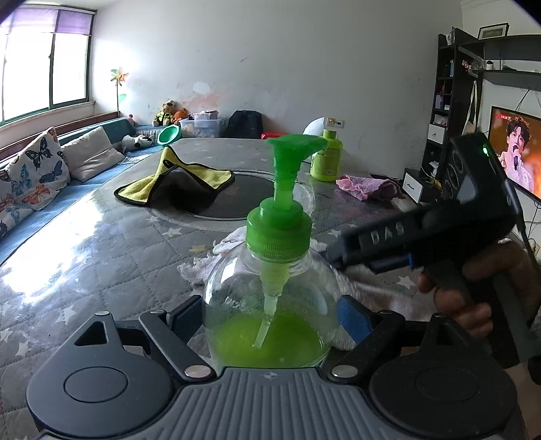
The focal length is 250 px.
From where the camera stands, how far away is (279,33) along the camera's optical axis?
1900 mm

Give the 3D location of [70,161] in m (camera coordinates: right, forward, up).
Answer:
(-1.605, 1.453, 0.612)

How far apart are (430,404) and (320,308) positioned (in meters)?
0.084

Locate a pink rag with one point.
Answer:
[362, 185]

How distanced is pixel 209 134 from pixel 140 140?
2.372 feet

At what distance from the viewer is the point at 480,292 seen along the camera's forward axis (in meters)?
0.138

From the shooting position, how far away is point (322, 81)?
214.0 centimetres

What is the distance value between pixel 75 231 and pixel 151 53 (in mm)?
2875

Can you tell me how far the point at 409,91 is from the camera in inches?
80.77

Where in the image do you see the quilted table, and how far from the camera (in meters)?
(101, 257), 0.279 meters

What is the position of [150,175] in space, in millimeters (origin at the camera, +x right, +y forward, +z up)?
(-279, 521, 145)

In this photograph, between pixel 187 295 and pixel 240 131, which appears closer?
pixel 187 295

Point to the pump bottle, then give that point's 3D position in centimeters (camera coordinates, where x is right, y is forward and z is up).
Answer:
(270, 304), at (0.0, 11.6, -3.1)

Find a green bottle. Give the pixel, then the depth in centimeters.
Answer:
[326, 162], 55.2 centimeters

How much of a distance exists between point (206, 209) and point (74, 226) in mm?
247

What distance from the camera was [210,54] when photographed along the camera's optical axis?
6.762ft

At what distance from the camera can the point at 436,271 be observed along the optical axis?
0.162 meters

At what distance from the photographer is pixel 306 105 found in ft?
7.514

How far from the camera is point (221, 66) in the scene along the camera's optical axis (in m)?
2.132

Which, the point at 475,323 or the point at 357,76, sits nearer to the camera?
the point at 475,323

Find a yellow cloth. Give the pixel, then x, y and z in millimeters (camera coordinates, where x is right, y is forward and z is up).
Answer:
(176, 185), at (-173, 427, 96)
